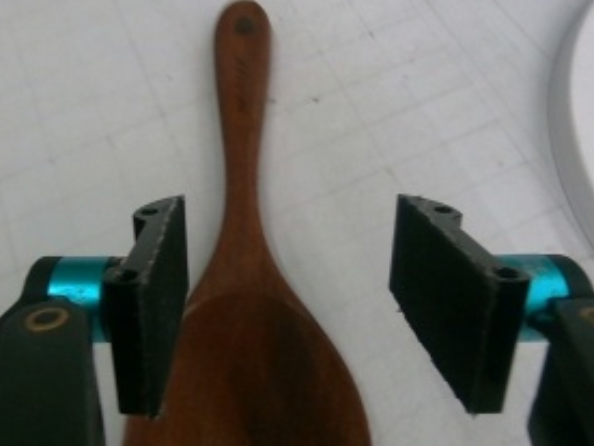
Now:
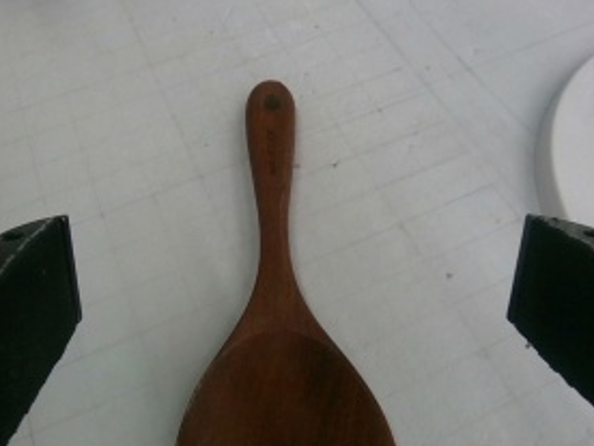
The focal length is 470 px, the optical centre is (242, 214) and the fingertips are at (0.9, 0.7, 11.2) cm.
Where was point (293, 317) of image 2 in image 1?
[259, 277]
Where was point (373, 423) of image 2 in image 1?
[343, 394]
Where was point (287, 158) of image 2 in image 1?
[259, 92]
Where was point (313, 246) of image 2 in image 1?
[288, 194]
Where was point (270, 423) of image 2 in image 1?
[231, 393]
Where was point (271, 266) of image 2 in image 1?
[236, 219]
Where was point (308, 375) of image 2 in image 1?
[275, 342]
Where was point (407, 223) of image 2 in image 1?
[396, 166]
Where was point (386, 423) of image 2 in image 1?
[358, 394]
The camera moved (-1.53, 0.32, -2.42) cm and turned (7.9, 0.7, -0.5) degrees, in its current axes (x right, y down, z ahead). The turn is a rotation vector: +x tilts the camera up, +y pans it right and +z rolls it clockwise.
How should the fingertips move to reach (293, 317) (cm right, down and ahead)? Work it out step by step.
Same point in image 1: (259, 277)
Lens distortion: small
Without the rotation = (259, 277) rotated by (-7.9, -0.7, 0.5) degrees = (253, 345)
Disparity in x = 253 - 293 = -40 px
Pixels from centre = 253 - 242 = 11 px
Depth = (focal length * move right - pixels from centre * move ahead) / disparity = (470 * (-1.53) - 11 * (-2.42)) / (-40) = (-719.1 - (-26.62)) / (-40) = -692.48 / (-40) = 17.3 cm
Right of the camera = (x - centre x) * depth / focal length = (293 - 242) * 17.3 / 470 = 1.9 cm
Down from the camera = (y - centre y) * depth / focal length = (317 - 214) * 17.3 / 470 = 3.8 cm
From the fingertips = (right, down, depth) - fingertips = (1.9, 3.8, 17.3) - (0.9, 0.7, 11.2) = (1.0, 3.1, 6.1) cm
Between the fingers? no
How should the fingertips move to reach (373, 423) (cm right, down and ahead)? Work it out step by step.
Same point in image 1: (343, 394)
Lens distortion: small
Without the rotation = (343, 394) rotated by (-7.9, -0.7, 0.5) degrees = (342, 473)
Disparity in y = 473 - 423 = 50 px
Pixels from centre = 473 - 214 = 259 px
Depth = (focal length * move down - pixels from centre * move ahead) / disparity = (470 * 0.32 - 259 * (-2.42)) / 50 = (150.4 - (-626.78)) / 50 = 777.18 / 50 = 15.5 cm
Right of the camera = (x - centre x) * depth / focal length = (373 - 242) * 15.5 / 470 = 4.3 cm
Down from the camera = (y - centre y) * depth / focal length = (423 - 214) * 15.5 / 470 = 6.9 cm
From the fingertips = (right, down, depth) - fingertips = (4.3, 6.9, 15.5) - (0.9, 0.7, 11.2) = (3.4, 6.2, 4.3) cm
Between the fingers? no
